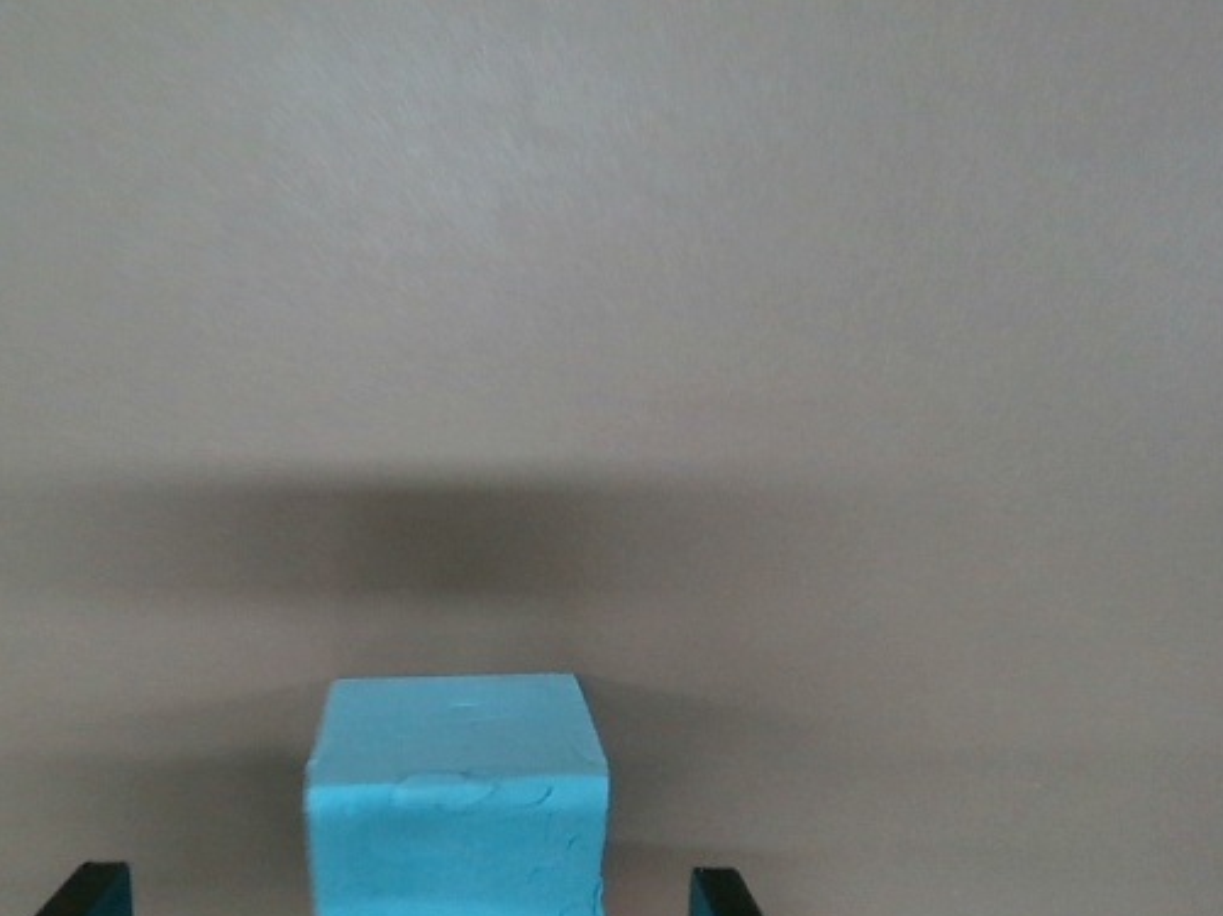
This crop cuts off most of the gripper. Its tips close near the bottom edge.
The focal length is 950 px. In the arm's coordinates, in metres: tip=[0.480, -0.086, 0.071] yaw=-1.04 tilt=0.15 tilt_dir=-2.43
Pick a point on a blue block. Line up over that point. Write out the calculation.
Blue block: pixel (452, 790)
Where the gripper would land: (417, 831)
Offset right in the image ≈ 0.007 m
Offset up in the image ≈ 0.008 m
Image right, in the arm's axes = (cos(yaw), sin(yaw)) = (cos(-1.04), sin(-1.04)) = (0.506, -0.862)
Image up, in the arm's axes = (-sin(yaw), cos(yaw)) = (0.862, 0.506)
Move = offset right × image right + offset up × image up = 0.007 × (0.506, -0.862) + 0.008 × (0.862, 0.506) = (0.010, -0.002) m
Goal = tip + move = (0.480, -0.086) + (0.010, -0.002) = (0.490, -0.088) m
Distance to move = √(0.010² + (-0.002)²) = 0.010 m
Lined up already (within 0.02 m)? 0.010 < 0.02, so yes
